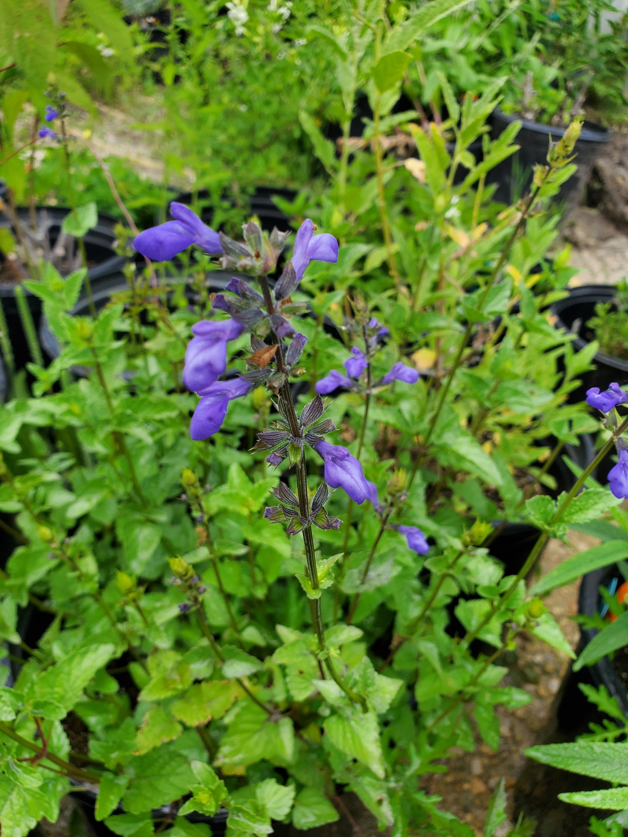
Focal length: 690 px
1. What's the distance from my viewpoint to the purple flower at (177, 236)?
24.6 centimeters
